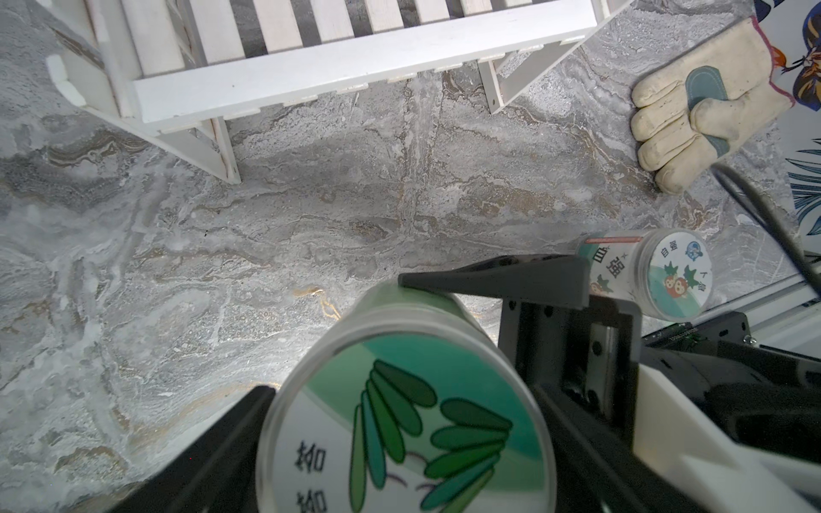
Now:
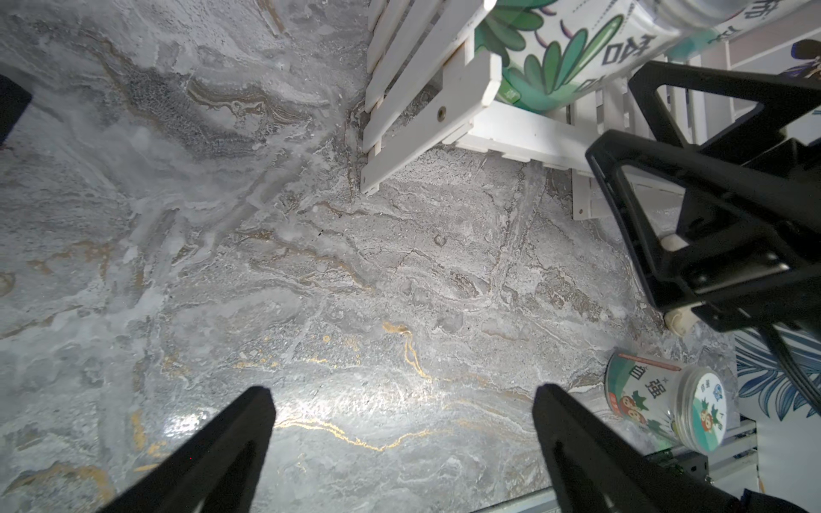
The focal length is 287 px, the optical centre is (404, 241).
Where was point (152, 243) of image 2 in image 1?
[75, 289]
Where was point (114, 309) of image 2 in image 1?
[69, 343]
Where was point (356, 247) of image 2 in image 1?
[243, 234]
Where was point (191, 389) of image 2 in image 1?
[147, 383]
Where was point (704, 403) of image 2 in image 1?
[670, 268]
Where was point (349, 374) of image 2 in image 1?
[274, 340]
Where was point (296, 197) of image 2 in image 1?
[173, 211]
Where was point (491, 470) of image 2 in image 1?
hidden
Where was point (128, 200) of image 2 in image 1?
[45, 264]
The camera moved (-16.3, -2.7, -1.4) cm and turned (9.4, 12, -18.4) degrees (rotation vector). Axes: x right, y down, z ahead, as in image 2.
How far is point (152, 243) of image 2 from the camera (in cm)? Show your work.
In image 1: (75, 289)
Lens distortion: small
Without the rotation = (75, 289) rotated by (-9.4, -12, 18.4) degrees = (-124, 204)
Parallax in x = -124 − 152 = -276 px
Pixels from centre = -124 − 404 = -528 px
Depth = (focal length × move right − pixels from centre × move ahead) / parallax = (287 × (-16.3) − (-528) × (-1.4)) / (-276) = (-4678.1 − 739.2) / (-276) = -5417.3 / (-276) = 19.6 cm
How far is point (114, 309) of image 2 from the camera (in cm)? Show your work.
In image 1: (69, 343)
Lens distortion: small
Without the rotation = (69, 343) rotated by (-9.4, -12, 18.4) degrees = (-186, 272)
Parallax in x = -186 − 114 = -300 px
Pixels from centre = -186 − 404 = -590 px
Depth = (focal length × move right − pixels from centre × move ahead) / parallax = (287 × (-16.3) − (-590) × (-1.4)) / (-300) = (-4678.1 − 826) / (-300) = -5504.1 / (-300) = 18.3 cm
